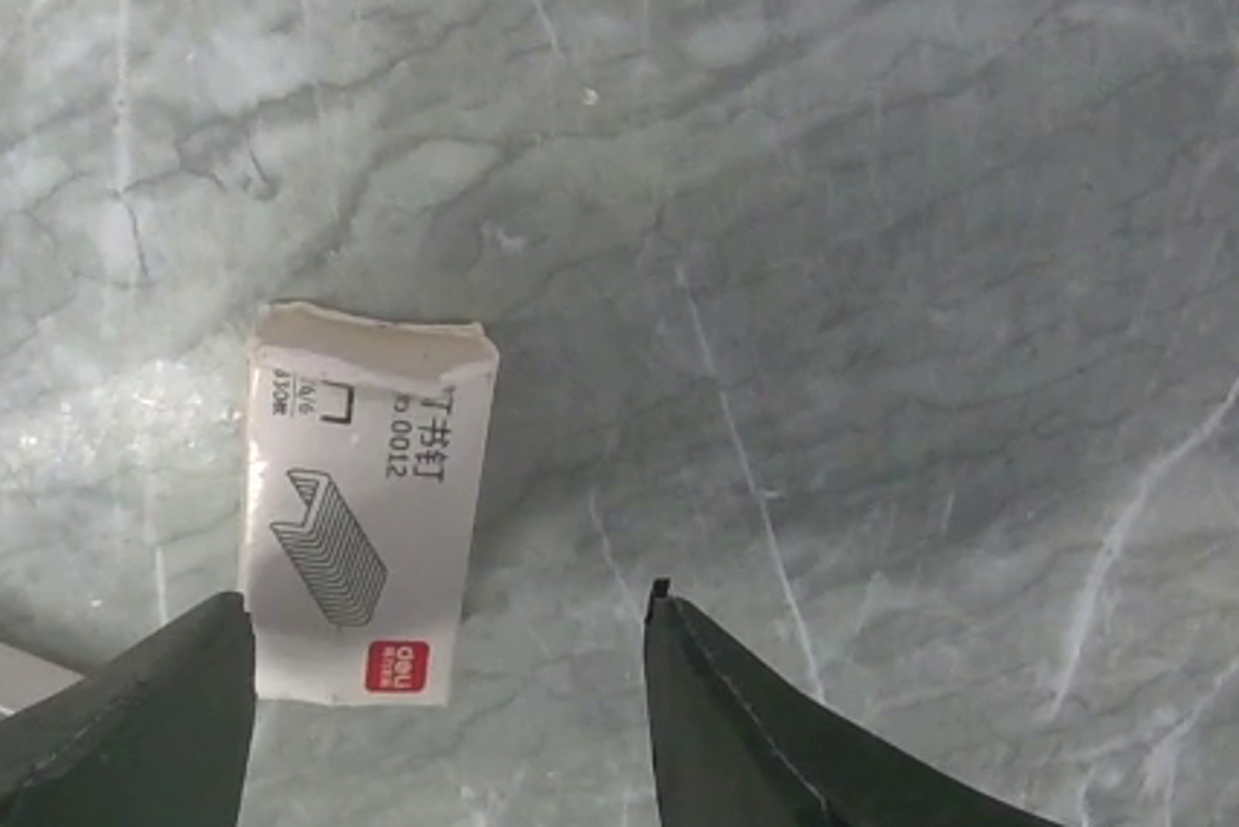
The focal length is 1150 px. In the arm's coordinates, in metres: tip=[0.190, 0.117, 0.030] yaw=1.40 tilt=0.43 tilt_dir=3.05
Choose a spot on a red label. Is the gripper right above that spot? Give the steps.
Red label: pixel (398, 660)
Where the gripper would land: (451, 596)
Gap right in the image ≈ -0.008 m
Gap up in the image ≈ -0.009 m
Image right, in the arm's axes = (cos(yaw), sin(yaw)) = (cos(1.40), sin(1.40)) = (0.170, 0.985)
Image up, in the arm's axes = (-sin(yaw), cos(yaw)) = (-0.985, 0.170)
Move = gap right · image right + gap up · image up = -0.008 · (0.170, 0.985) + (-0.009) · (-0.985, 0.170) = (0.008, -0.009) m
Target = tip + move = (0.190, 0.117) + (0.008, -0.009) = (0.198, 0.108) m
Length of the move = √(0.008² + (-0.009)²) = 0.012 m
Lined up (within 0.02 m)? 0.012 < 0.02, so yes
